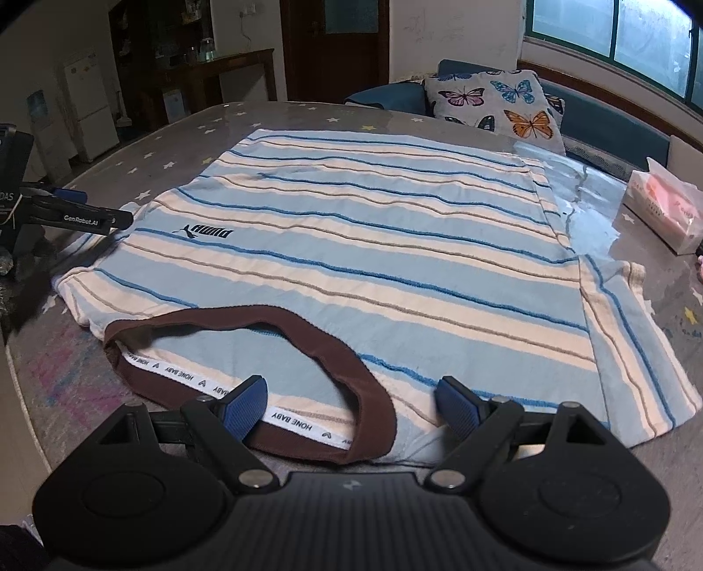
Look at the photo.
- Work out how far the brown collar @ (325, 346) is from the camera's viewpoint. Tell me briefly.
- Somewhere near 17.8 cm.
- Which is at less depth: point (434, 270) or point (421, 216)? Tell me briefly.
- The nearer one is point (434, 270).
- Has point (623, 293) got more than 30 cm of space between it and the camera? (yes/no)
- No
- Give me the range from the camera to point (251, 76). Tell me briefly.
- About 218.5 cm.
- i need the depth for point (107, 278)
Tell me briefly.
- I'd estimate 23.9 cm.
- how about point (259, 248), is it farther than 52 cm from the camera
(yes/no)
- No
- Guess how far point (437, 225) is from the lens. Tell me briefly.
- 26.6 cm.
